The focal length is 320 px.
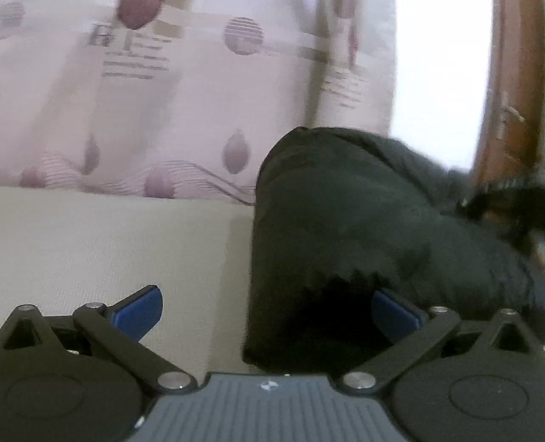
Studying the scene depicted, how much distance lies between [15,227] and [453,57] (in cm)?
108.0

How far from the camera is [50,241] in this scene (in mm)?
331

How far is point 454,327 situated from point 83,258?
1.197 ft

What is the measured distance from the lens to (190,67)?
0.50 m

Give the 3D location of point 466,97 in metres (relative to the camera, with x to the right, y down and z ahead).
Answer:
(0.601, -0.379, 0.788)

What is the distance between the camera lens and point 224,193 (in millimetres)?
629

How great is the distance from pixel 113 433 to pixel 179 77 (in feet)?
1.80

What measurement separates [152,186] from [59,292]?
338 mm

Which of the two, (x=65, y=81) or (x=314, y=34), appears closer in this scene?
(x=65, y=81)

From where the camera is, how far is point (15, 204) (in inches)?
15.34

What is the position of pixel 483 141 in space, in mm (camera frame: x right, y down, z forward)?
(718, -267, 875)

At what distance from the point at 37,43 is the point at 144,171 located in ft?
1.08

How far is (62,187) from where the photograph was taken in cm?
49.2

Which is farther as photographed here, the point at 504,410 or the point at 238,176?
the point at 238,176

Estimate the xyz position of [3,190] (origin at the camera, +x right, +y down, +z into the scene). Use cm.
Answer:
(-49.3, -5.3, 42.1)

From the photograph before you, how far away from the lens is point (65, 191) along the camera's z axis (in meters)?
0.49

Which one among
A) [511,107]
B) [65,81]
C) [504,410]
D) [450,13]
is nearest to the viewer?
[504,410]

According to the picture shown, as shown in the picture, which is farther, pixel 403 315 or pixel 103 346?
pixel 403 315

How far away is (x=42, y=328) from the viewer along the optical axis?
0.227ft

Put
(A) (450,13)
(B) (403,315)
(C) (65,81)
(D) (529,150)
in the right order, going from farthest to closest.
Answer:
(D) (529,150) > (A) (450,13) > (C) (65,81) > (B) (403,315)

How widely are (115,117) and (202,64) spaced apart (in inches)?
7.09

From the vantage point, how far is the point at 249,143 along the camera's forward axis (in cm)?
60.8

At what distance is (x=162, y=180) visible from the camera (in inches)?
22.40
